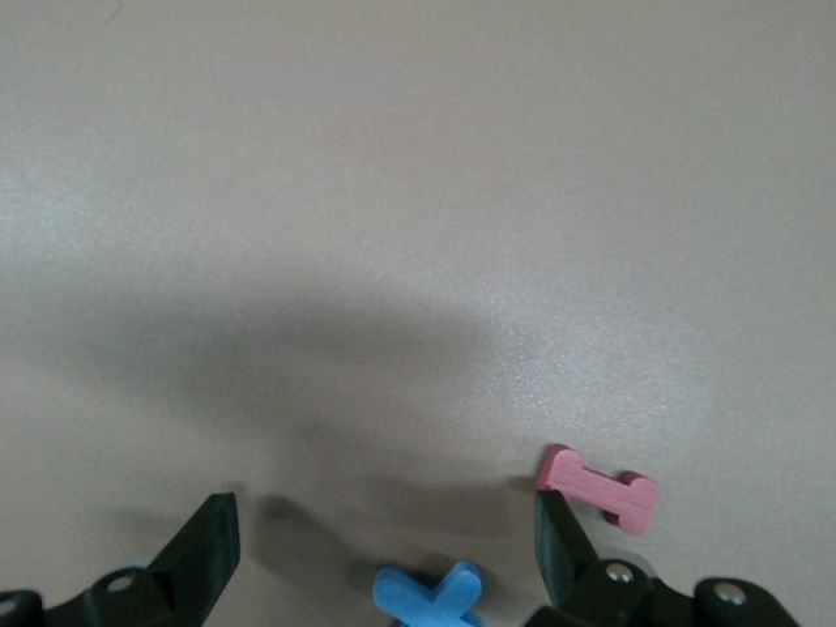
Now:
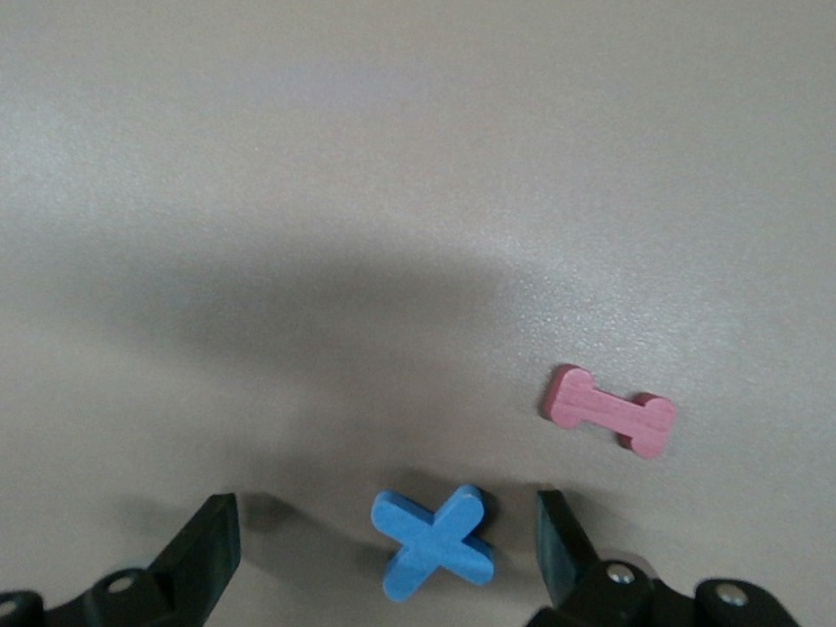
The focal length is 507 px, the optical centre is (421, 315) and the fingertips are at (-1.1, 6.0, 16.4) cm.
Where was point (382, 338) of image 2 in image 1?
[375, 395]
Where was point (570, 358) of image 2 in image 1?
[560, 438]
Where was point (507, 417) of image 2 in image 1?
[501, 494]
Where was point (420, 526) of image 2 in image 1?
[420, 603]
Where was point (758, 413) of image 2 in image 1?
[733, 490]
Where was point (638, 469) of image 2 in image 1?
[625, 544]
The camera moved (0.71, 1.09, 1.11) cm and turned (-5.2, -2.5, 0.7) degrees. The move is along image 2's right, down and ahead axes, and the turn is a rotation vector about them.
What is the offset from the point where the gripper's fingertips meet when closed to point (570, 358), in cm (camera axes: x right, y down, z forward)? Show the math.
Same point in image 1: (560, 438)
Lens distortion: small
Without the rotation = (560, 438) rotated by (5.2, 2.5, -0.7) degrees = (583, 390)
Parallax in y = 390 - 358 = 32 px
Pixels from centre = 390 - 315 = 75 px
Depth = (focal length × move down - pixels from centre × move ahead) / parallax = (507 × 1.09 - 75 × 1.11) / 32 = (552.63 - 83.25) / 32 = 469.38 / 32 = 14.7 cm
Right of the camera = (x - centre x) × depth / focal length = (570 - 421) × 14.7 / 507 = 4.3 cm
Down from the camera = (y - centre y) × depth / focal length = (358 - 315) × 14.7 / 507 = 1.2 cm
From the fingertips = (right, down, depth) - fingertips = (4.3, 1.2, 14.7) - (-1.1, 6.0, 16.4) = (5.4, -4.8, -1.7) cm
Is that point where the fingertips would close? no
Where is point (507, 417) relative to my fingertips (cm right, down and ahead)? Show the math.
Same point in image 1: (501, 494)
Lens distortion: small
Without the rotation = (501, 494) rotated by (5.2, 2.5, -0.7) degrees = (523, 444)
Parallax in y = 444 - 417 = 27 px
Pixels from centre = 444 - 315 = 129 px
Depth = (focal length × move down - pixels from centre × move ahead) / parallax = (507 × 1.09 - 129 × 1.11) / 27 = (552.63 - 143.19) / 27 = 409.44 / 27 = 15.2 cm
Right of the camera = (x - centre x) × depth / focal length = (507 - 421) × 15.2 / 507 = 2.6 cm
Down from the camera = (y - centre y) × depth / focal length = (417 - 315) × 15.2 / 507 = 3.1 cm
From the fingertips = (right, down, depth) - fingertips = (2.6, 3.1, 15.2) - (-1.1, 6.0, 16.4) = (3.7, -2.9, -1.2) cm
Is that point where the fingertips would close? no
